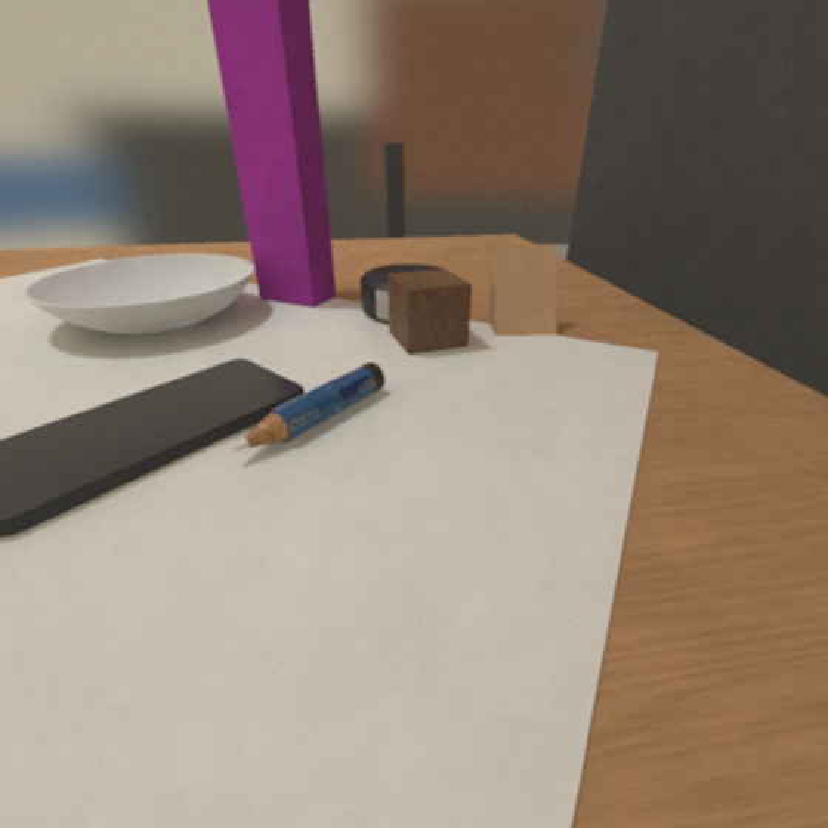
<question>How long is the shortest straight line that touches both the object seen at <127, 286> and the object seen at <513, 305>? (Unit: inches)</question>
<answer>8.2</answer>
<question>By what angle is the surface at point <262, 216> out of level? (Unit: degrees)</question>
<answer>90</answer>
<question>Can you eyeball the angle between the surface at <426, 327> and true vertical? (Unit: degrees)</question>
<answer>0</answer>
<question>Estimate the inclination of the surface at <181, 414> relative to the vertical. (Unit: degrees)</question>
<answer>90</answer>
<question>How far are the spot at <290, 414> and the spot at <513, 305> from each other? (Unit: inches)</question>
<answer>8.7</answer>
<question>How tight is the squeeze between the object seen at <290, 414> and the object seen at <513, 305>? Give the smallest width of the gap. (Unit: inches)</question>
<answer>5.1</answer>
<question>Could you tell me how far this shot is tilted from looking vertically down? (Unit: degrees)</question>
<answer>59</answer>
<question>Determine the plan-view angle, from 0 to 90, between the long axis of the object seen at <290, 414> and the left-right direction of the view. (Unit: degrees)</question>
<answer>52</answer>
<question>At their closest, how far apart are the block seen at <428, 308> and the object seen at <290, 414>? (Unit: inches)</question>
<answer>2.1</answer>
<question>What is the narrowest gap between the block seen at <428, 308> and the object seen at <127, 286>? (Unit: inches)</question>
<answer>5.0</answer>
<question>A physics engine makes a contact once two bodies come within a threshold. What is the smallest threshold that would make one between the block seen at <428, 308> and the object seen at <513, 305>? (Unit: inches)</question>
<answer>1.2</answer>
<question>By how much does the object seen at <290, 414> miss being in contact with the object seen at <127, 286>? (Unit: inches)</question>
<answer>6.0</answer>
